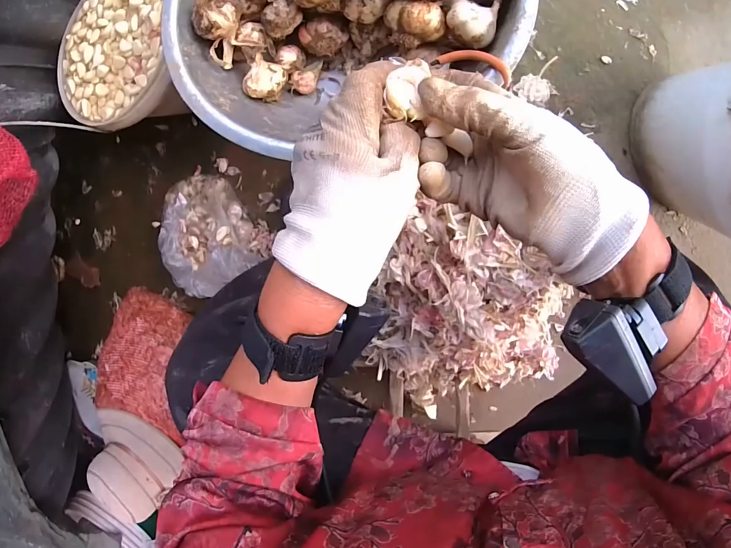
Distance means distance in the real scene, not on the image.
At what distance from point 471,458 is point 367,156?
0.975ft

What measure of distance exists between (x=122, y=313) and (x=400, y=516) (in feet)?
2.40

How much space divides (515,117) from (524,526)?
234 mm

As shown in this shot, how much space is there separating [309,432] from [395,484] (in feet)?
0.26

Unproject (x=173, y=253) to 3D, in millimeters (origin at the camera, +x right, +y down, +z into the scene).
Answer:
(-386, -45, 709)

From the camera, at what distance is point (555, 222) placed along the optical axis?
184mm

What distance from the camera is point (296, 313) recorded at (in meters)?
0.22

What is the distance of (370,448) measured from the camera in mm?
361

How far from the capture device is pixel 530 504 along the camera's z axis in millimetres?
205

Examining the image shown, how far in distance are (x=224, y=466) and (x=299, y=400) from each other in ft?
0.23

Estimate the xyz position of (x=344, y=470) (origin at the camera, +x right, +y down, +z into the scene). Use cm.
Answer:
(-2.3, 18.7, 33.7)

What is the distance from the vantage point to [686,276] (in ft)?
0.54

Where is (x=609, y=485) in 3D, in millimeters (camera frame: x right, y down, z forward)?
(172, 149, 204)

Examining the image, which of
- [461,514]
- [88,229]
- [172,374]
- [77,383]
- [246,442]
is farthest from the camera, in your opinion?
[77,383]

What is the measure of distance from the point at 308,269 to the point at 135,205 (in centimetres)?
72.8

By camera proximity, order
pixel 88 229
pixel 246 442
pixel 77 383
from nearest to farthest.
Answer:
pixel 246 442 < pixel 88 229 < pixel 77 383

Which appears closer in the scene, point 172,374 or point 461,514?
point 461,514

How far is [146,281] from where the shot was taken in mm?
802

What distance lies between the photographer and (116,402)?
0.63 meters

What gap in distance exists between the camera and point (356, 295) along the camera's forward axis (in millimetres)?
231

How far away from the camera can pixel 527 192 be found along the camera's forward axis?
188mm

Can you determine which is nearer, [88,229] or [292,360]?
[292,360]
